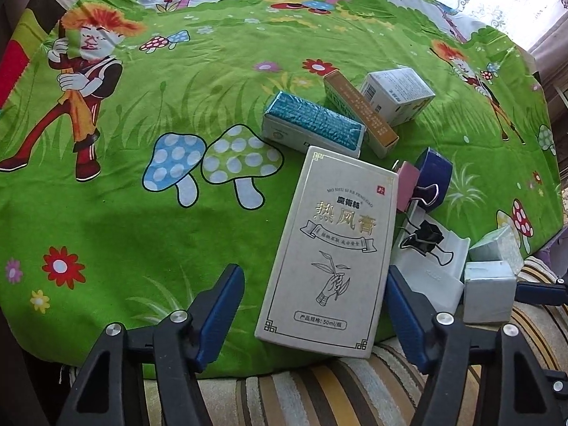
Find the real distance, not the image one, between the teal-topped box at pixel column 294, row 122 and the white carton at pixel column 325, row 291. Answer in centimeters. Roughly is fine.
Around 11 cm.
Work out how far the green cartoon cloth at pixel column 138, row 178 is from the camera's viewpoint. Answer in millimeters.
143 mm from the camera.
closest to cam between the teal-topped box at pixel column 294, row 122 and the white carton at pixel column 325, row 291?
The white carton, by the look of it.
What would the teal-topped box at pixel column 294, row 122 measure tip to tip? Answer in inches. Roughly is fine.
Around 3 in long.
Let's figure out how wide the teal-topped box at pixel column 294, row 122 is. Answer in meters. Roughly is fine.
Around 0.04 m, I'd say.
